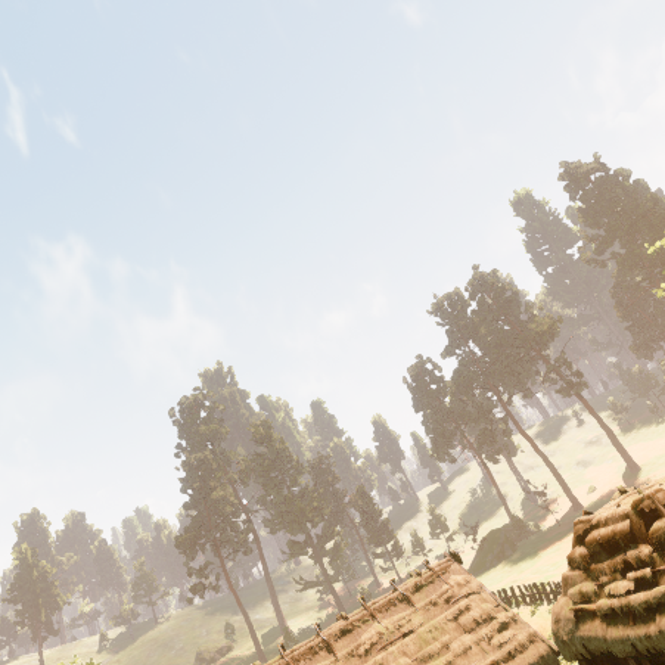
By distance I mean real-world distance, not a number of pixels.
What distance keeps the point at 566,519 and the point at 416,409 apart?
2693 centimetres

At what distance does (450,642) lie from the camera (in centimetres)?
1772

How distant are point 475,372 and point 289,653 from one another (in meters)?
50.6

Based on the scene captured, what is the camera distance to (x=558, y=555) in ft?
136

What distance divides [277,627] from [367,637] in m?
66.1

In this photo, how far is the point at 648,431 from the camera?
7400 centimetres

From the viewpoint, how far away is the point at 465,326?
69380mm

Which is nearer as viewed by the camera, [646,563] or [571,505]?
[646,563]

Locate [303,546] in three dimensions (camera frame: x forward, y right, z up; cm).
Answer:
(6353, -403, -3028)

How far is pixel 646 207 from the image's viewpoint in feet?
201

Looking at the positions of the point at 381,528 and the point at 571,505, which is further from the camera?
the point at 381,528

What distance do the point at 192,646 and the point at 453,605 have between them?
75206 millimetres

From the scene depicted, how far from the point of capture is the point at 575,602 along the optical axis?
44.8 feet

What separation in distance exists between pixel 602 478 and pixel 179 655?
72.9m

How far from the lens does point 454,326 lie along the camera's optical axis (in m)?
70.5

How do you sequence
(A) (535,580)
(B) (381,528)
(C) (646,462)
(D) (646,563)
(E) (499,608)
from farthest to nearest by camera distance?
(B) (381,528)
(C) (646,462)
(A) (535,580)
(E) (499,608)
(D) (646,563)

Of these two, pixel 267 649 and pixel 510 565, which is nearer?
pixel 510 565

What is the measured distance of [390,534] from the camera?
2696 inches

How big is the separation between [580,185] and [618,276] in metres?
14.9

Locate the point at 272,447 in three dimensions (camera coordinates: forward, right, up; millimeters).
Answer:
(73294, -9314, -18531)

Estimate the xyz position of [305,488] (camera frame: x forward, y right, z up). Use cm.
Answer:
(7477, -416, -2584)

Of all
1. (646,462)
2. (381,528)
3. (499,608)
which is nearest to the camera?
(499,608)

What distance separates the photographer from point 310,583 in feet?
215
